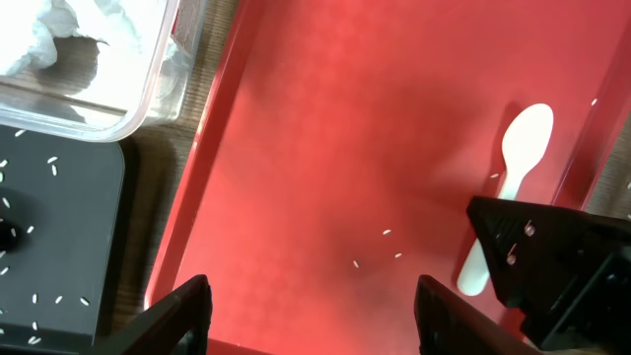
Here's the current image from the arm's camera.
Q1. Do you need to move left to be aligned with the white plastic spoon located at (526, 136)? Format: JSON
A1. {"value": false}

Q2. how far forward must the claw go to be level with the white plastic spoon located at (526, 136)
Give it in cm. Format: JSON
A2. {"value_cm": 16.5}

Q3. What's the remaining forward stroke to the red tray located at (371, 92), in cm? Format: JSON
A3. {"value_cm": 16.9}

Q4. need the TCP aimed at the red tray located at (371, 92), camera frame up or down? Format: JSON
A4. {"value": "up"}

